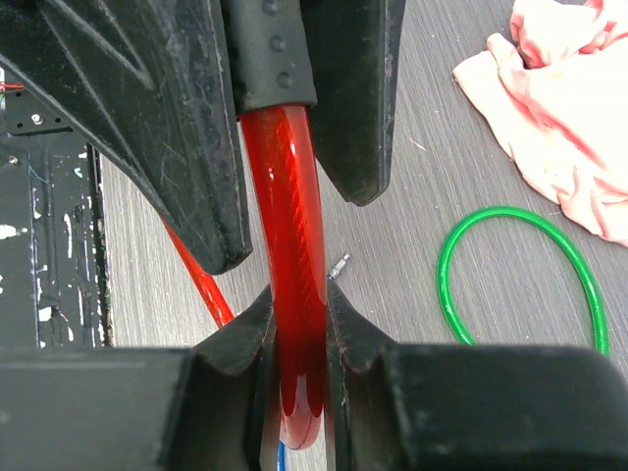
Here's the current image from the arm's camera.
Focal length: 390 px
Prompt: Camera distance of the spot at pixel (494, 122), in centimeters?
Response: It's about 48.2 centimeters away.

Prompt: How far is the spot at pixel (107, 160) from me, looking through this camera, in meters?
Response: The depth is 0.437 meters.

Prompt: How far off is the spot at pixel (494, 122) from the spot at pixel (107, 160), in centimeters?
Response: Estimated: 46.9 centimeters.

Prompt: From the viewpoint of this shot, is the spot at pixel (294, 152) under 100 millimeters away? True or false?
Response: True.

